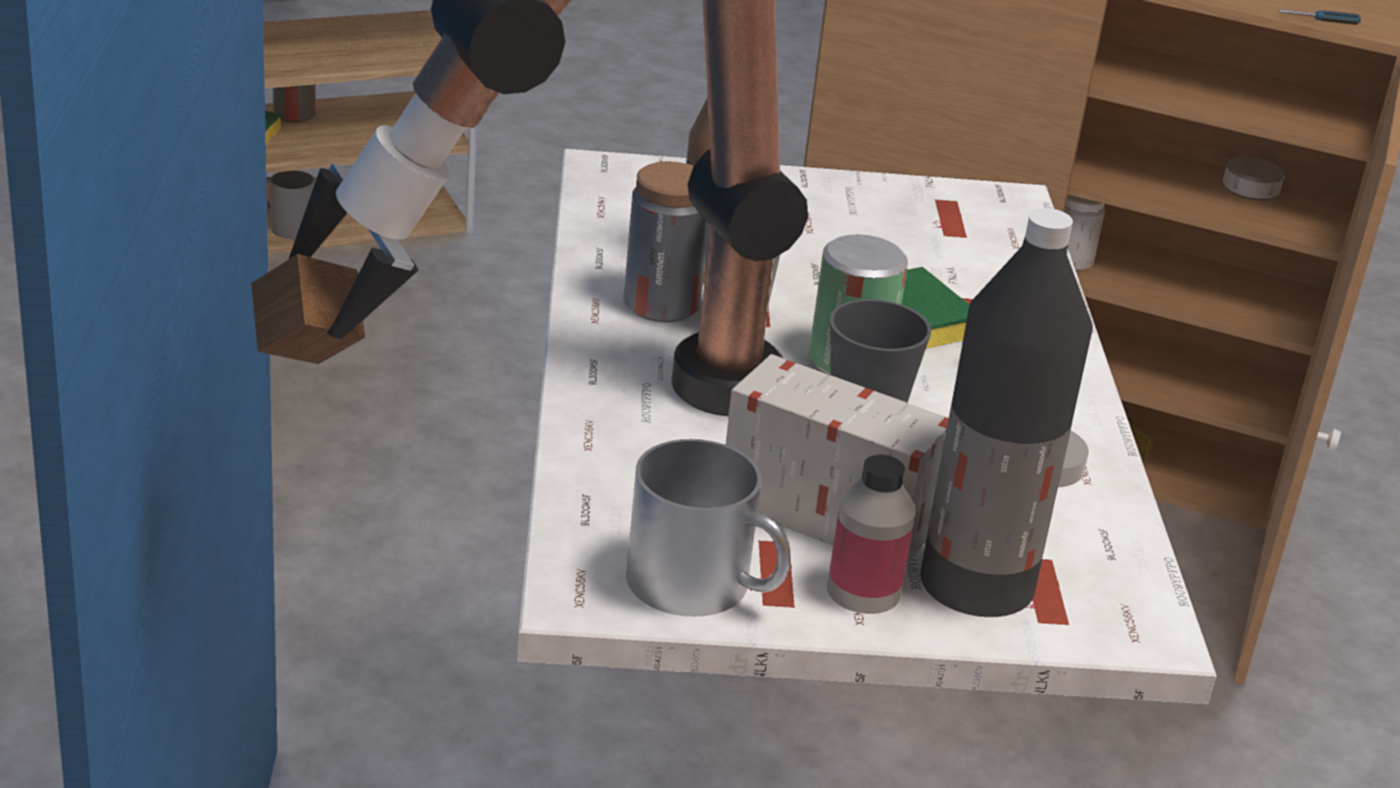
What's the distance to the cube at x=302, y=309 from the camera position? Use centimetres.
153 centimetres
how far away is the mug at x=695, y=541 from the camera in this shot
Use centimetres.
149 centimetres
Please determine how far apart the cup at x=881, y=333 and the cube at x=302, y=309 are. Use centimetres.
50 centimetres
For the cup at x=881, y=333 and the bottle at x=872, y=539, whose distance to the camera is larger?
the cup
